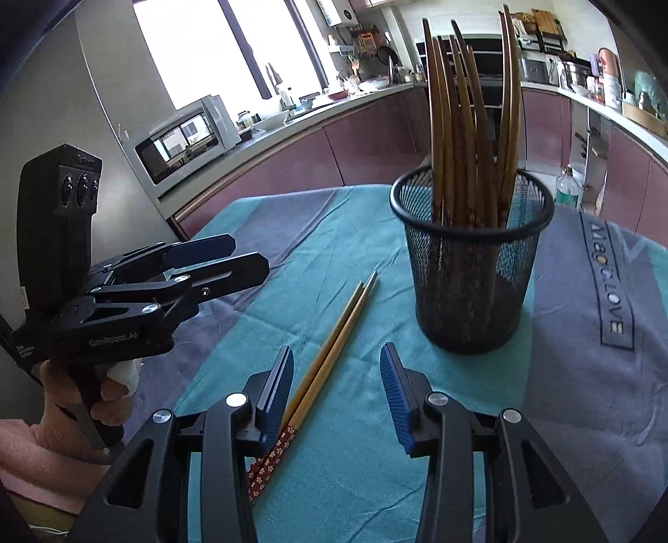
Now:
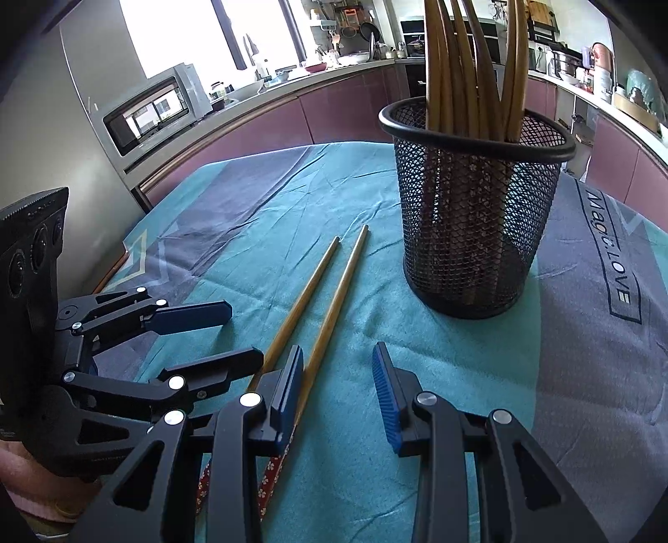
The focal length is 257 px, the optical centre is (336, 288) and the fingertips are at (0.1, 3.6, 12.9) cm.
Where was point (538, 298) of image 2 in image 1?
[530, 334]
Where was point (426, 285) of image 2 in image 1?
[432, 326]
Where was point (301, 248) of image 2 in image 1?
[331, 291]
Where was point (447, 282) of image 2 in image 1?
[448, 324]
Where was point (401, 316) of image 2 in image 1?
[411, 352]
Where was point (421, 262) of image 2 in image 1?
[428, 307]
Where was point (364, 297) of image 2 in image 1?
[382, 336]
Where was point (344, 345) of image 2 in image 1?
[364, 375]
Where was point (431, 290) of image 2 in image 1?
[435, 330]
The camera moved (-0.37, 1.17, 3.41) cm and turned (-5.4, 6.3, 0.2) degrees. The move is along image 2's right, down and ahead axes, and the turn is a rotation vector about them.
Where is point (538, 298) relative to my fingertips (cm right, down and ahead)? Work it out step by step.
Same point in image 1: (530, 334)
Lens distortion: significant, but it mostly cancels in the depth
Without the rotation = (530, 334) rotated by (5.4, -6.3, -0.2) degrees = (487, 306)
Parallax in x = 487 - 538 = -51 px
Pixels from centre = 487 - 336 = 151 px
Depth = (focal length * move right - pixels from centre * move ahead) / parallax = (257 * (-0.37) - 151 * 3.41) / (-51) = (-95.09 - 514.91) / (-51) = -610 / (-51) = 12.0 cm
Right of the camera: about 12.3 cm
Down from the camera: about 0.6 cm
From the fingertips = (right, down, depth) - fingertips = (12.3, 0.6, 12.0) - (0.1, 3.6, 12.9) = (12.2, -3.0, -0.9) cm
If I closed now, would that point be between the fingertips? no
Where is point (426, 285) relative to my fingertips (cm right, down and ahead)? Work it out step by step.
Same point in image 1: (432, 326)
Lens distortion: too large to triangulate
Depth by eye: about 13.1 cm
Right of the camera: about 4.8 cm
Down from the camera: about -0.2 cm
From the fingertips = (right, down, depth) - fingertips = (4.8, -0.2, 13.1) - (0.1, 3.6, 12.9) = (4.7, -3.8, 0.2) cm
If I closed now, would that point be between the fingertips? no
